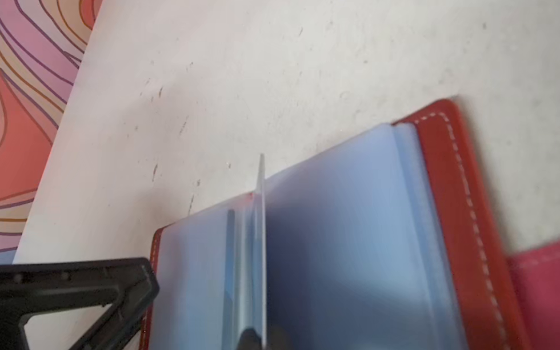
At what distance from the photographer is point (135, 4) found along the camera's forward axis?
399 millimetres

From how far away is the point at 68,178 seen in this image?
1.266ft

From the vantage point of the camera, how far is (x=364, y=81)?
0.136 meters

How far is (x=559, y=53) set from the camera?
95 millimetres

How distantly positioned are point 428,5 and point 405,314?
3.53 inches

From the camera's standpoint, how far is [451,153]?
0.336ft

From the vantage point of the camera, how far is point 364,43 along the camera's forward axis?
0.141 m

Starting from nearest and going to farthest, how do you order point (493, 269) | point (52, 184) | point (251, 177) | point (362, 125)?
point (493, 269)
point (362, 125)
point (251, 177)
point (52, 184)

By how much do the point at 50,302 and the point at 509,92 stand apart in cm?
17.3

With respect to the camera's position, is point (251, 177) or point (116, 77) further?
point (116, 77)

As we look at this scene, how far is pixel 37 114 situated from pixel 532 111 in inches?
23.33

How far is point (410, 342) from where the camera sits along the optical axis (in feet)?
0.317

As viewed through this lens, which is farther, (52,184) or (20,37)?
(20,37)

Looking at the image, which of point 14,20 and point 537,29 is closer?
point 537,29

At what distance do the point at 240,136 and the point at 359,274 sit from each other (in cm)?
9.4

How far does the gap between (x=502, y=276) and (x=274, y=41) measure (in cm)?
13.5

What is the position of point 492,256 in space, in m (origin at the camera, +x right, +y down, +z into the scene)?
(0.047, 0.016, 0.091)

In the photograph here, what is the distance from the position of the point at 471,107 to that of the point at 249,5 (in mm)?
146

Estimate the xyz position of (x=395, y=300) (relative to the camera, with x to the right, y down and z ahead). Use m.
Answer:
(0.028, 0.028, 0.101)

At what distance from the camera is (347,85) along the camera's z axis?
14.2cm

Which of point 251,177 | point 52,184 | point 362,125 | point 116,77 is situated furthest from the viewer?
point 52,184

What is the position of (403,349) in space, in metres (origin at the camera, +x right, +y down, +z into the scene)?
(0.029, 0.038, 0.097)

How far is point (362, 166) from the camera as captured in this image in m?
0.115
